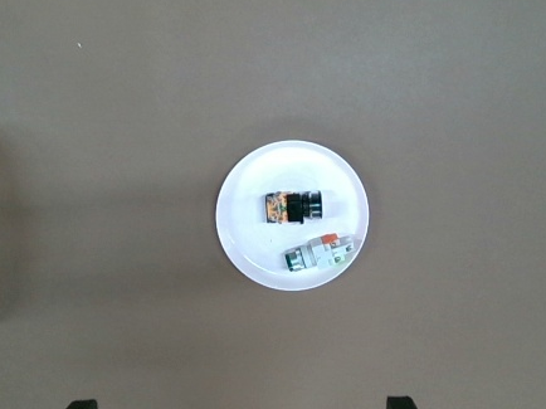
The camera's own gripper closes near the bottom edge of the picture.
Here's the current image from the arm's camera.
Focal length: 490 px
To center the plate seen at <292, 165> on the tool axis, the gripper moves 4 cm right and 9 cm up.
